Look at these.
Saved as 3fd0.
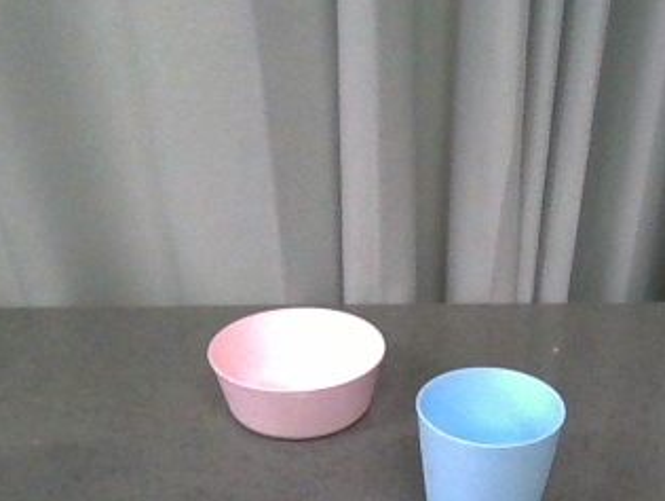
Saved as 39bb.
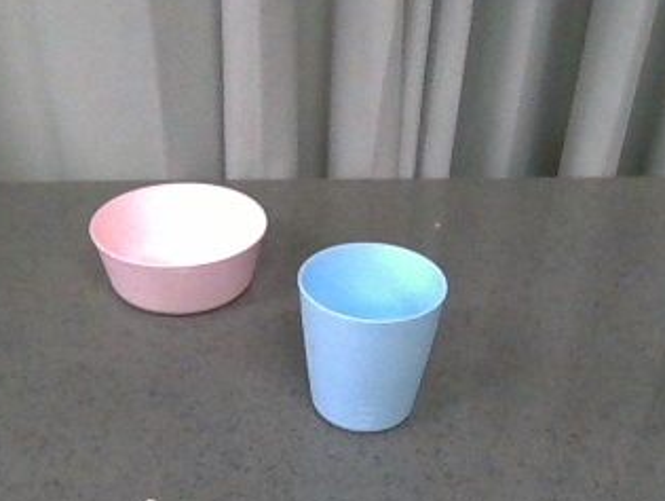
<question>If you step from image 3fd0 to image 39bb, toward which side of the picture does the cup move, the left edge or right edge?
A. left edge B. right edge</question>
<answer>A. left edge</answer>
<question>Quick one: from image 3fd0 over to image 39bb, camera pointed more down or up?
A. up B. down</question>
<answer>B. down</answer>
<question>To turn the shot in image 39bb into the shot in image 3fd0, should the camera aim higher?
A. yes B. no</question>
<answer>A. yes</answer>
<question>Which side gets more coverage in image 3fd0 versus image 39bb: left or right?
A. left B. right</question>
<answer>A. left</answer>
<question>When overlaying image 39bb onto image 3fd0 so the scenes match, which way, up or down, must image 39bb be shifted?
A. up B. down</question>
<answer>B. down</answer>
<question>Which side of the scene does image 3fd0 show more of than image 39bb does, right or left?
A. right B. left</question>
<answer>B. left</answer>
